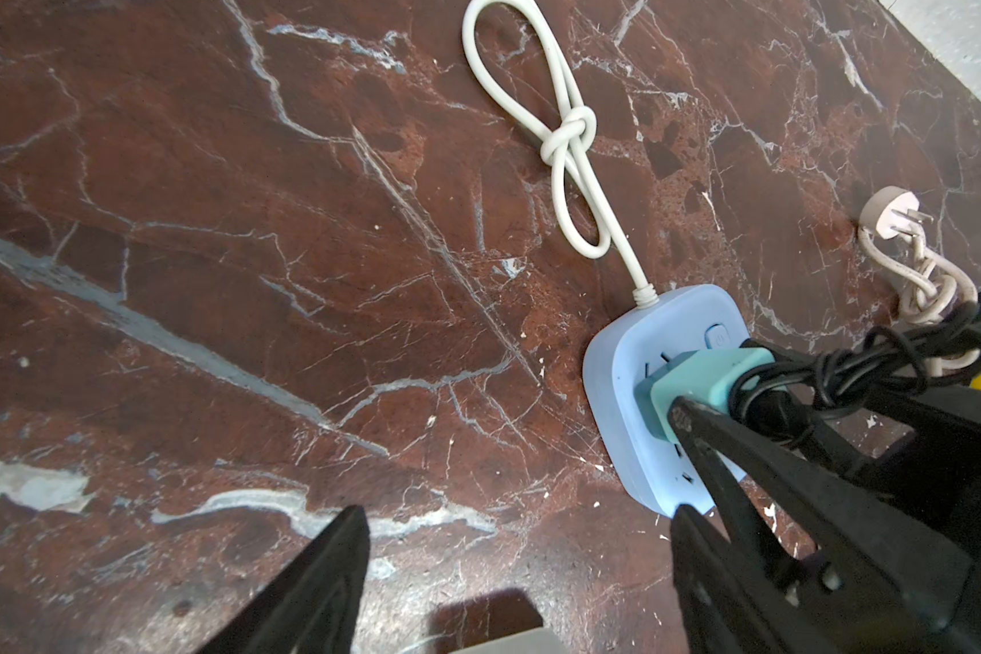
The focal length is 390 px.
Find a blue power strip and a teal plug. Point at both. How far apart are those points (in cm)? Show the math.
Blue power strip: pixel (613, 372), depth ≈ 18.1 cm
Teal plug: pixel (696, 372), depth ≈ 16.0 cm
Difference in the image plane ≈ 2.9 cm
Depth difference = 18.1 - 16.0 = 2.1 cm
Distance = √(difference in the image plane² + depth difference²) = √(2.9² + 2.1²) = 3.6 cm
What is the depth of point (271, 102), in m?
0.16
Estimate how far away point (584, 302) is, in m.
0.21
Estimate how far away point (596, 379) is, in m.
0.19
